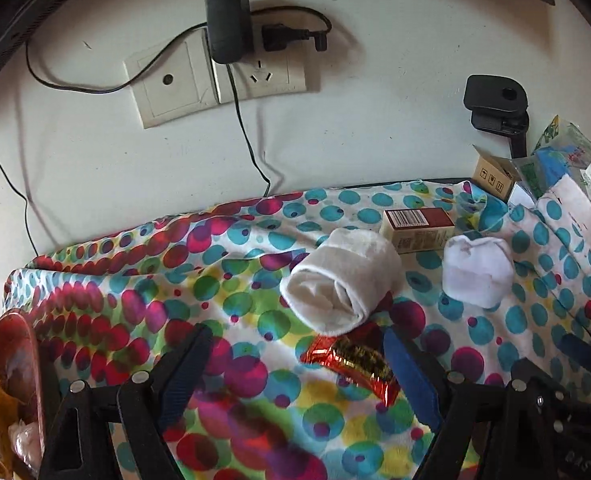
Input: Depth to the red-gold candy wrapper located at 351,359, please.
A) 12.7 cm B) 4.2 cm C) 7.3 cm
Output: A)
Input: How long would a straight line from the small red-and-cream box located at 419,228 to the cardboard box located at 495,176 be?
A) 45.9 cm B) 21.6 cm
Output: B)
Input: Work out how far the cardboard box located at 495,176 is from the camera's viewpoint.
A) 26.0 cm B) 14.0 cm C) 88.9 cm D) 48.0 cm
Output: A)
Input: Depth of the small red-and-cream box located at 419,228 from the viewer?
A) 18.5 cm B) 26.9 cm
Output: A)
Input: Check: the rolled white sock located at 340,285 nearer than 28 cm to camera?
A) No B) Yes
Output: B)
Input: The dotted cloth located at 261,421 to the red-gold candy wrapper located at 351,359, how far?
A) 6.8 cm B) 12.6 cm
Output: A)
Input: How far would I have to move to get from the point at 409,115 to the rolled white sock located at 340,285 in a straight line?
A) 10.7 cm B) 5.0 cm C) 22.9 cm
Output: C)
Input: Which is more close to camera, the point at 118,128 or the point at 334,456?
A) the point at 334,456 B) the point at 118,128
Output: A)
